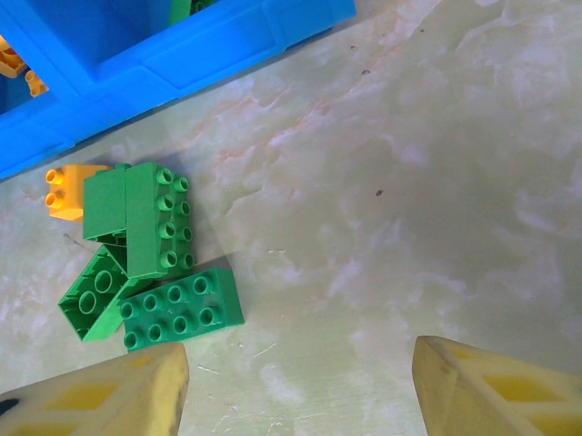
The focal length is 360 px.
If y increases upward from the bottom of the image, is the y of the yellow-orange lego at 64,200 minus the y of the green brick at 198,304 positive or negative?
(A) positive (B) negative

(A) positive

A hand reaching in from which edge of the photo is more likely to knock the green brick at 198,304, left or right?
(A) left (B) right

(A) left

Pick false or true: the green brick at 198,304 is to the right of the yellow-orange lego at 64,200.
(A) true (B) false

(A) true

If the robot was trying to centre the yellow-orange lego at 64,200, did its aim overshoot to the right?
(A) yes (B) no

(A) yes

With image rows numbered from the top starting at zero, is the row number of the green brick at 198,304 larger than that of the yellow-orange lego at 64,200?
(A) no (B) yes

(B) yes

